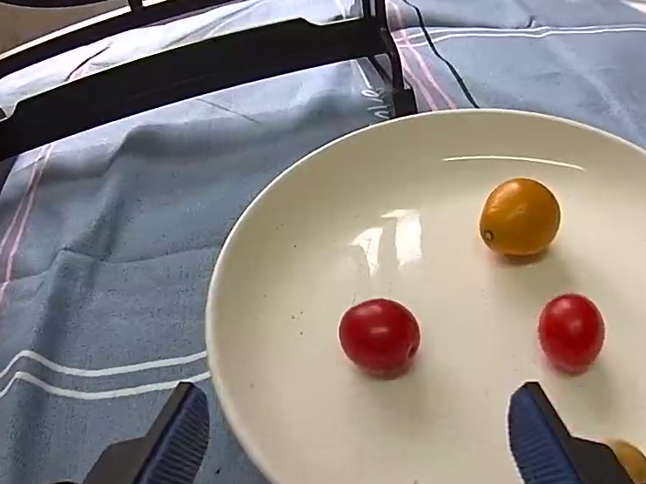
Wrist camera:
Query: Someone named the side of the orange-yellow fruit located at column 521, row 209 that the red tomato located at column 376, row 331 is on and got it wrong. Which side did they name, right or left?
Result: right
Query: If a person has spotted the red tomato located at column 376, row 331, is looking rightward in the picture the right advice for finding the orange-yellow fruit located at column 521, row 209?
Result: yes
